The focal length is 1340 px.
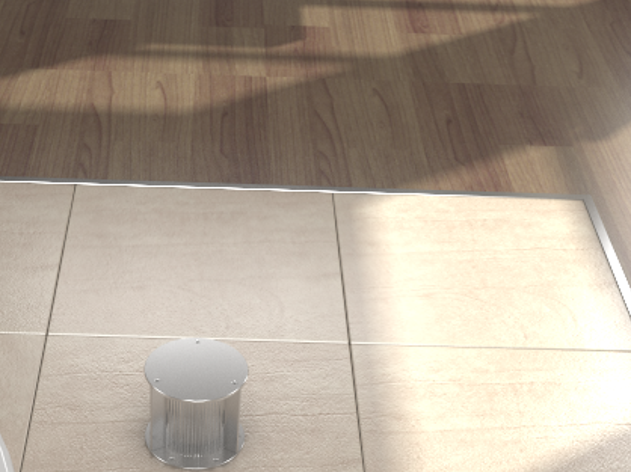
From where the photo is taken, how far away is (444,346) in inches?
87.7

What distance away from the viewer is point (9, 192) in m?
2.55

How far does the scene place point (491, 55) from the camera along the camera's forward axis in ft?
10.6

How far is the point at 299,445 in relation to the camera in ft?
6.51

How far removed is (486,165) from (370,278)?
51 centimetres

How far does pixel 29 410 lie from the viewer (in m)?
2.00

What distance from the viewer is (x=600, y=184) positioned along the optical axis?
273 centimetres

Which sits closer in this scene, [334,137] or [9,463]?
[9,463]

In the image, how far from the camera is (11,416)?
199 cm

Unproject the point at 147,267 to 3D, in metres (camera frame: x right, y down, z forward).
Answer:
(-0.30, 0.06, 2.36)

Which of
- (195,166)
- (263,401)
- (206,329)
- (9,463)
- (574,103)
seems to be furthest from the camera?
(574,103)

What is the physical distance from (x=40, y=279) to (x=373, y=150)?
0.81 metres

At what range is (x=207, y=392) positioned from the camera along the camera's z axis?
1.87m

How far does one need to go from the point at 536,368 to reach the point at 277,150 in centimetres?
82

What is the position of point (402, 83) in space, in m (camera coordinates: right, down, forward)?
(0.19, -0.34, 3.06)

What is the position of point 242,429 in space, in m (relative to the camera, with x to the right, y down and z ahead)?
(-0.11, 0.29, 2.00)

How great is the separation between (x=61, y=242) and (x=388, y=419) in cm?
73

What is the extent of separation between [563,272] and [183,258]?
0.68 m

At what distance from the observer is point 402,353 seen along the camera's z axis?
220 cm

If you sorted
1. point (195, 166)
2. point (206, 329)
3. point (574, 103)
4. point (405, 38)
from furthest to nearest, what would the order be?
point (405, 38) > point (574, 103) > point (195, 166) > point (206, 329)

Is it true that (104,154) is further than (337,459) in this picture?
Yes

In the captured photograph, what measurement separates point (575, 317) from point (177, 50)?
1.26 m

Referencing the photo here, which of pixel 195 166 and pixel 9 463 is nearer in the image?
pixel 9 463
